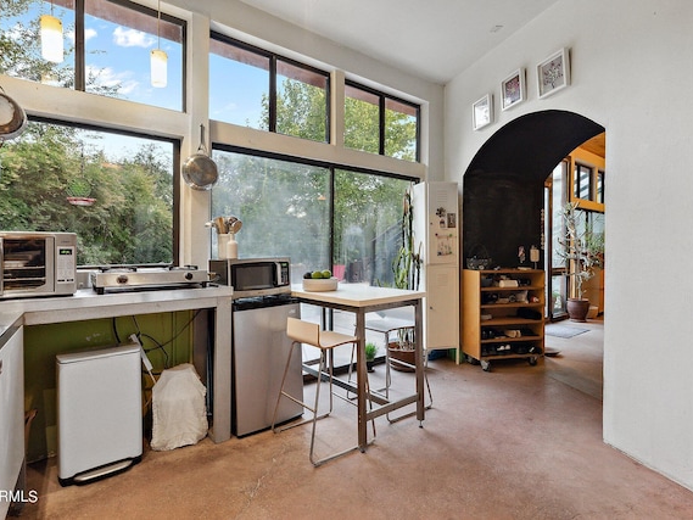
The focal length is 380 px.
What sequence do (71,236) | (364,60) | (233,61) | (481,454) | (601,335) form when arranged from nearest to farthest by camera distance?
(71,236)
(481,454)
(233,61)
(364,60)
(601,335)

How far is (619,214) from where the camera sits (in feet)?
8.27

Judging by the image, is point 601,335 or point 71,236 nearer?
point 71,236

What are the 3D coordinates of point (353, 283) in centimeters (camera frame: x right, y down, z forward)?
(8, 25, 417)

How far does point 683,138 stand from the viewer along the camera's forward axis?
2.14 m

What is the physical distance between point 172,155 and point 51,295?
1.37m

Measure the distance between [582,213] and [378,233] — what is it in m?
5.43

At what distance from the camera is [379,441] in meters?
2.59

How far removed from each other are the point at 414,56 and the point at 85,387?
4.00 m

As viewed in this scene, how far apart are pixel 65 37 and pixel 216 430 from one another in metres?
2.79

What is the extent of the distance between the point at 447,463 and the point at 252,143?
2788 mm

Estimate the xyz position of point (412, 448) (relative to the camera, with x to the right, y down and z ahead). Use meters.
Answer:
(0.42, 1.22, 2.49)

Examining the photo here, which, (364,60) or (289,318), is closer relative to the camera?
(289,318)

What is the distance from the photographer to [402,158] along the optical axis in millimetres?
4501

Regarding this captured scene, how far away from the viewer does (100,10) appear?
2.64m

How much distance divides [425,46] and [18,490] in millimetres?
4445

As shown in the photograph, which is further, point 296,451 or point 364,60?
point 364,60

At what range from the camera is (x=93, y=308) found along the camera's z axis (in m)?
2.01

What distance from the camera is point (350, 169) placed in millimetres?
4072

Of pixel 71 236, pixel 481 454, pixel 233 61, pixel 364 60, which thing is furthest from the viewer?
pixel 364 60

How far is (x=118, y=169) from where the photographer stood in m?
2.72

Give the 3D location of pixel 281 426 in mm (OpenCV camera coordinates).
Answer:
(-467, 1205, 2769)

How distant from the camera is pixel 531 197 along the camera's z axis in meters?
4.72
